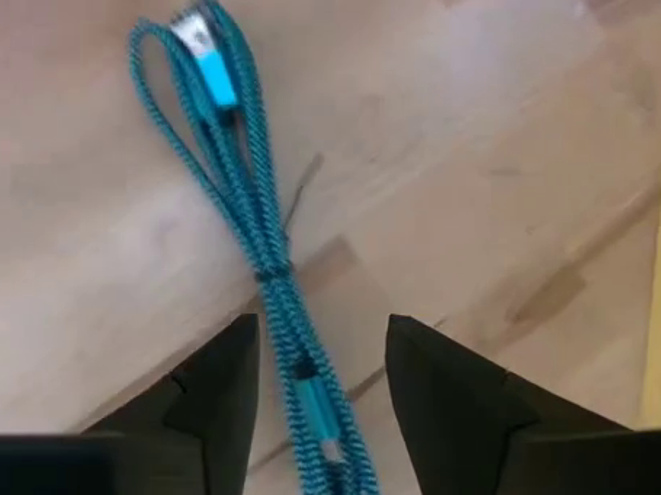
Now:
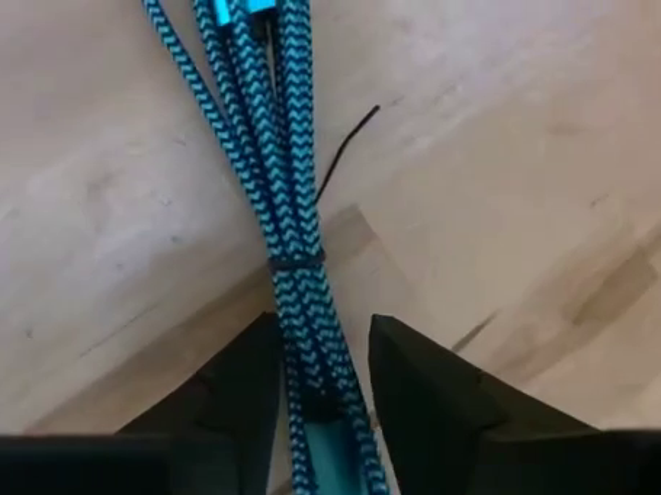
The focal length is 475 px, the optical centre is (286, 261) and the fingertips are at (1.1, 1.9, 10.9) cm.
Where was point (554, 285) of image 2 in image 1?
[497, 293]
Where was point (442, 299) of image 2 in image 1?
[408, 304]
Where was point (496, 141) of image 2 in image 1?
[449, 183]
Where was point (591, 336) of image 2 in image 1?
[529, 332]
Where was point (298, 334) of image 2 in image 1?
[279, 323]
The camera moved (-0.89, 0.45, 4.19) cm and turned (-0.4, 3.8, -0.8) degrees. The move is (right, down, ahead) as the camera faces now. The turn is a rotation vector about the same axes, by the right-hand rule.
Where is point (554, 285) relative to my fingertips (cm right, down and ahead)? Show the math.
Same point in image 1: (497, 293)
Lens distortion: small
With the camera's turn undone = (497, 293) rotated by (0.4, -3.8, 0.8) degrees = (460, 292)
Shift in x = 460 − 554 = -94 px
Pixels from centre = 460 − 286 = 174 px
Depth = (focal length × move right − pixels from centre × move ahead) ÷ shift = (475 × (-0.89) − 174 × 4.19) ÷ (-94) = (-422.75 − 729.06) ÷ (-94) = -1151.81 ÷ (-94) = 12.3 cm
Right of the camera = (x − centre x) × depth ÷ focal length = (554 − 286) × 12.3 ÷ 475 = 6.9 cm
Down from the camera = (y − centre y) × depth ÷ focal length = (285 − 261) × 12.3 ÷ 475 = 0.6 cm
From the fingertips = (right, down, depth) − fingertips = (6.9, 0.6, 12.3) − (1.1, 1.9, 10.9) = (5.8, -1.3, 1.4) cm
Between the fingers? no
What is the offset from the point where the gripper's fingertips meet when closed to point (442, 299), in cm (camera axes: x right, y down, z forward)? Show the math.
Same point in image 1: (408, 304)
Lens distortion: small
With the camera's turn undone = (408, 304) rotated by (0.4, -3.8, 0.8) degrees = (374, 302)
Shift in x = 374 − 442 = -68 px
Pixels from centre = 374 − 286 = 88 px
Depth = (focal length × move right − pixels from centre × move ahead) ÷ shift = (475 × (-0.89) − 88 × 4.19) ÷ (-68) = (-422.75 − 368.72) ÷ (-68) = -791.47 ÷ (-68) = 11.6 cm
Right of the camera = (x − centre x) × depth ÷ focal length = (442 − 286) × 11.6 ÷ 475 = 3.8 cm
Down from the camera = (y − centre y) × depth ÷ focal length = (299 − 261) × 11.6 ÷ 475 = 0.9 cm
From the fingertips = (right, down, depth) − fingertips = (3.8, 0.9, 11.6) − (1.1, 1.9, 10.9) = (2.7, -1.0, 0.7) cm
Between the fingers? maybe
